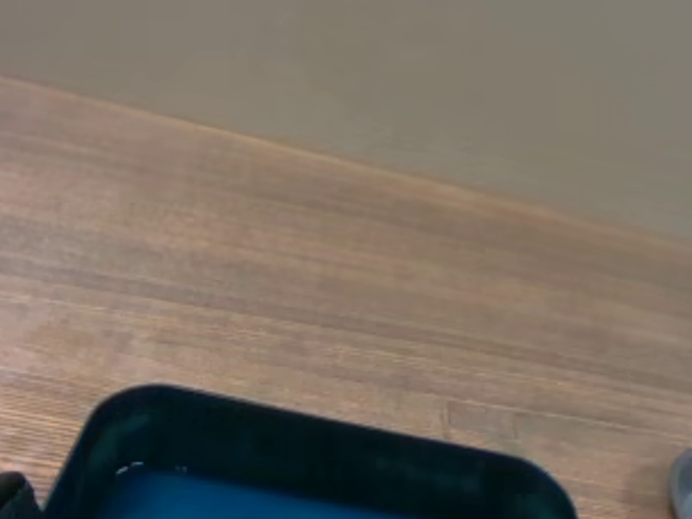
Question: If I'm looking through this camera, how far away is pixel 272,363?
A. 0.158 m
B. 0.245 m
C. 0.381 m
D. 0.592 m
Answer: C.

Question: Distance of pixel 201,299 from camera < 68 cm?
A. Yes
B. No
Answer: A.

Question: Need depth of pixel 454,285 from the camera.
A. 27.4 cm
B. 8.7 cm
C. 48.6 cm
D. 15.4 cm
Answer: C.

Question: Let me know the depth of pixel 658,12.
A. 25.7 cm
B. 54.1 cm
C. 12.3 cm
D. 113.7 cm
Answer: B.

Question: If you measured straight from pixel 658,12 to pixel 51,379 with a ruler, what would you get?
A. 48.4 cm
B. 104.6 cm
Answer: A.

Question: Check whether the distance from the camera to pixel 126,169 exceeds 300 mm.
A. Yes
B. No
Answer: A.

